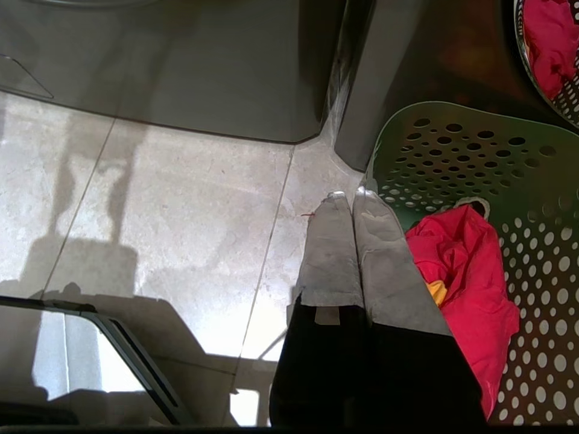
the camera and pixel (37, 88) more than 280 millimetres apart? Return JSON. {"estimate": true}
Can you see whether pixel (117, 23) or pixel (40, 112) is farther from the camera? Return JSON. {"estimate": "pixel (40, 112)"}
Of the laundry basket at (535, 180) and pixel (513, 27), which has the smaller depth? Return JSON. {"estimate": "pixel (513, 27)"}
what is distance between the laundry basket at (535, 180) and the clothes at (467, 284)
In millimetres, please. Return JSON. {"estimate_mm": 166}
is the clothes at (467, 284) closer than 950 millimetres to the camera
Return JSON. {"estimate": true}
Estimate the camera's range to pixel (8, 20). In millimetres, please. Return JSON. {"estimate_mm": 518}
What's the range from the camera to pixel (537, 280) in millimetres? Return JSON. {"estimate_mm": 478}
